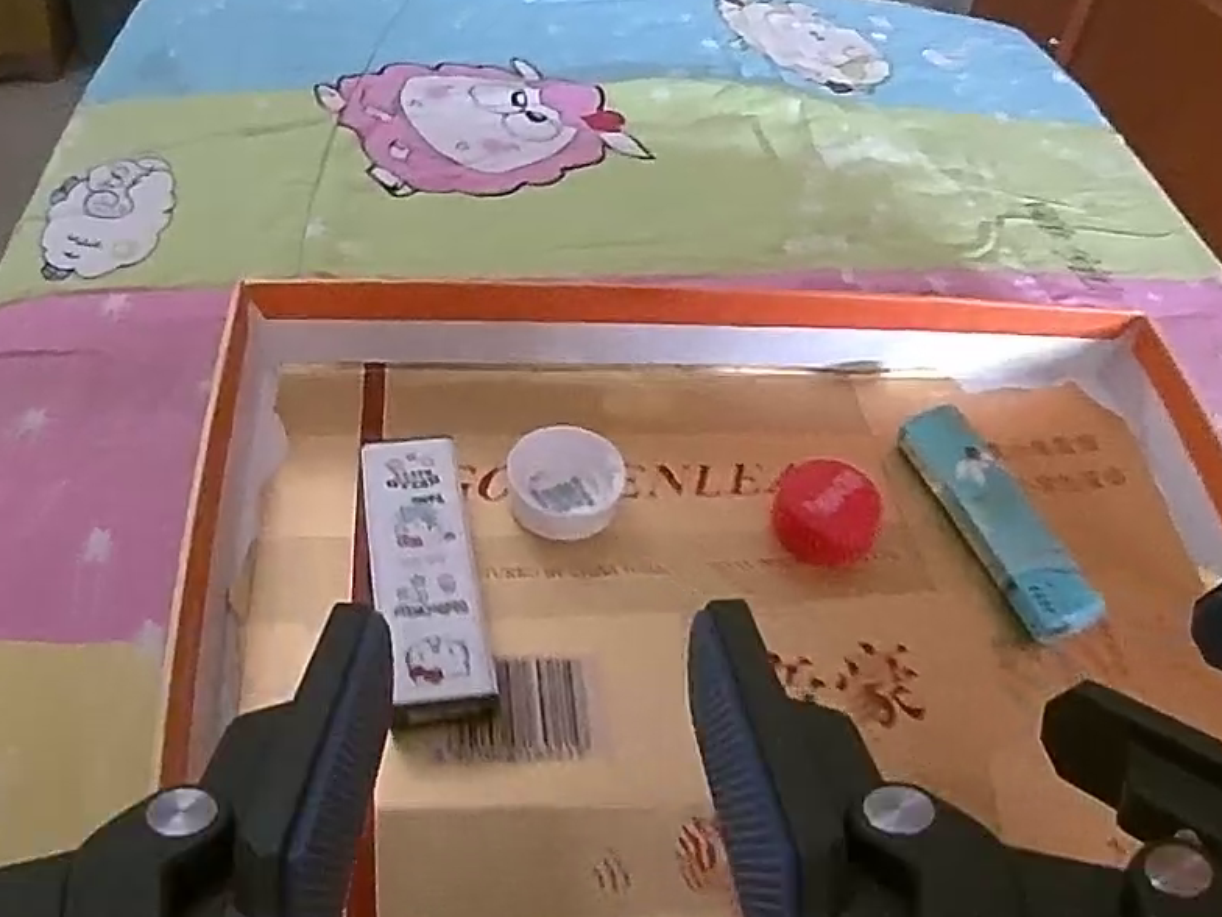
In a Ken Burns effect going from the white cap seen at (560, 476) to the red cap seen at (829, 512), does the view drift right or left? Right.
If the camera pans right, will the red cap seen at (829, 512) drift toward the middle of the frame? Yes.
